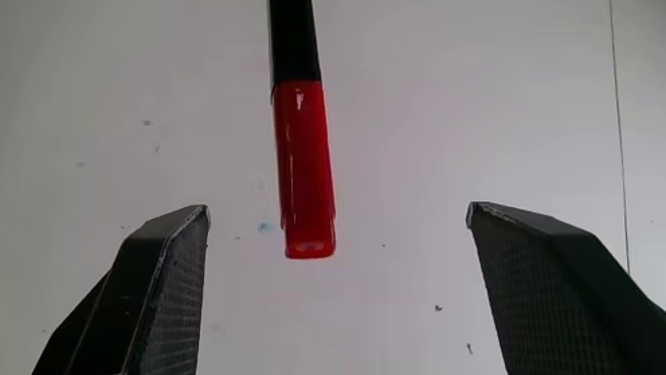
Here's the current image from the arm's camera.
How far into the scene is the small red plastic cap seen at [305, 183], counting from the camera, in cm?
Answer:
Looks like 10.2 cm.
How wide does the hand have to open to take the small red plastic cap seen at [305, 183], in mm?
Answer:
Roughly 10 mm.
